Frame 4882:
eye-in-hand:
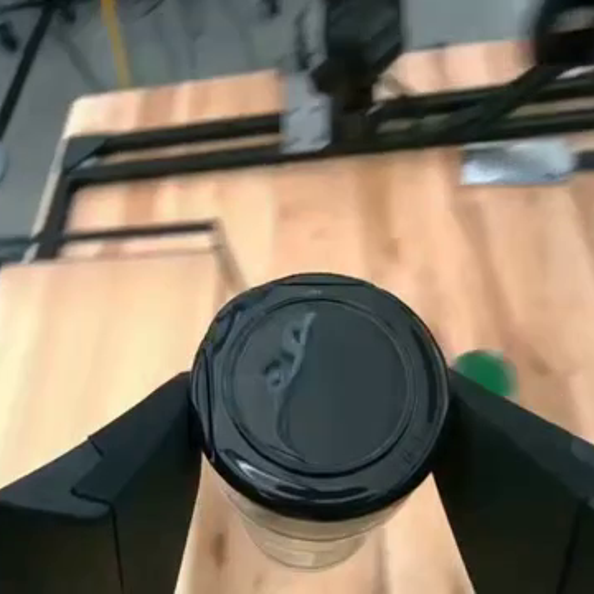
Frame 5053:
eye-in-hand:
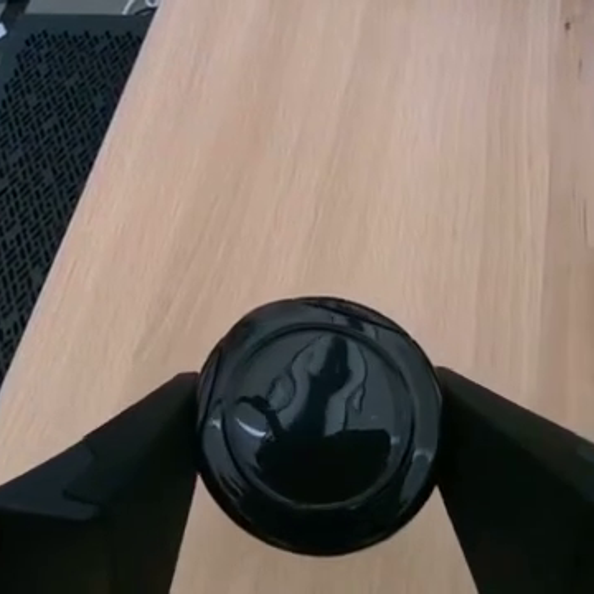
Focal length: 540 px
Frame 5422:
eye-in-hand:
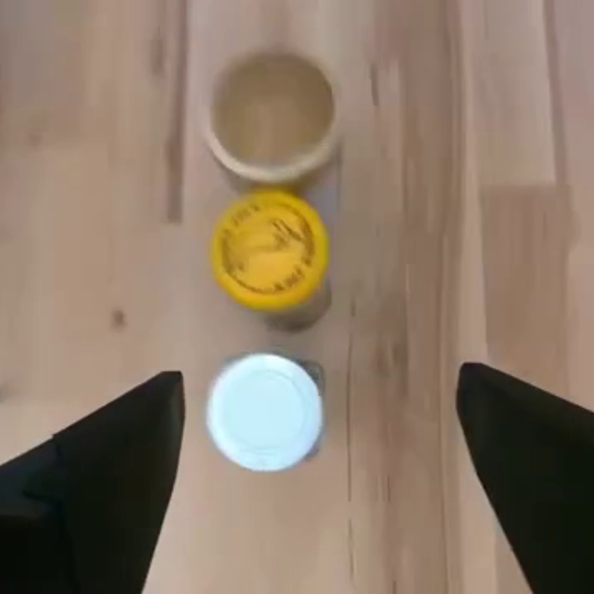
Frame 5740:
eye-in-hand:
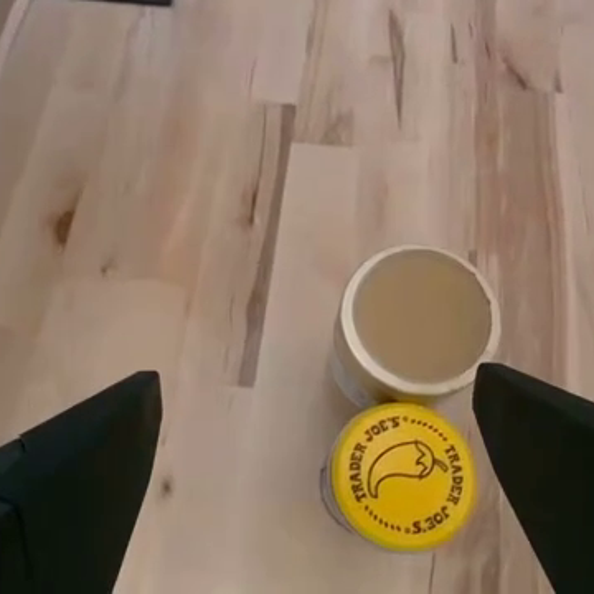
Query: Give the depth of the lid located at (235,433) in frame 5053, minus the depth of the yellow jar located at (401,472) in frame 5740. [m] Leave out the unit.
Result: -0.091
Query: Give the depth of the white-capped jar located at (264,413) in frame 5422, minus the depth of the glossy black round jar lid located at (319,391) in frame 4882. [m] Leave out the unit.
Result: 0.122
